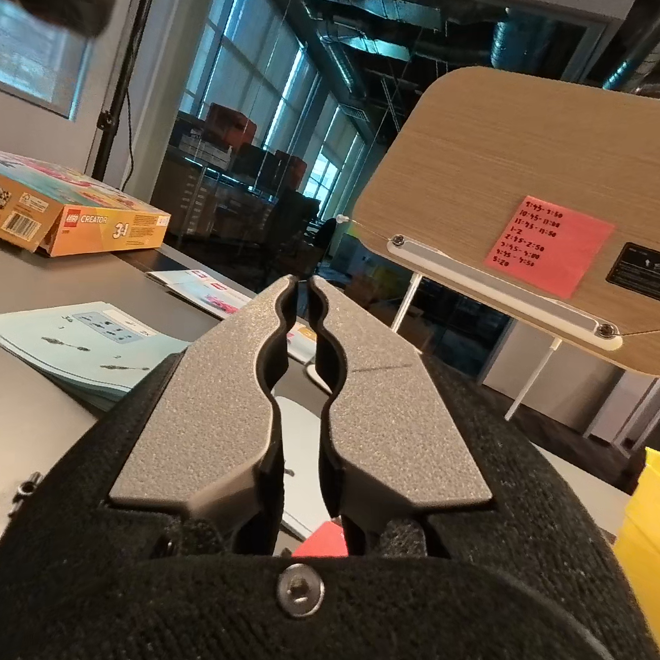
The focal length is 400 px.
Question: I want to know how far the spot at (366,482) is from the camera. I need it in cm. Answer in JSON.
Answer: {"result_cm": 6.9}

Question: The spot at (245,108) and the spot at (109,224): which is further from the camera? Answer in JSON.
Answer: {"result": "spot at (245,108)"}

Question: In this picture, how far from the camera is the spot at (383,281), in cm? Answer in JSON.
Answer: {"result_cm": 467.9}

Question: Can you tell how far the spot at (132,448) is from the camera, in cm? Answer in JSON.
Answer: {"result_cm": 7.2}

Question: Say the depth of the spot at (246,335). I need it in cm. Answer in JSON.
Answer: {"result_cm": 10.1}

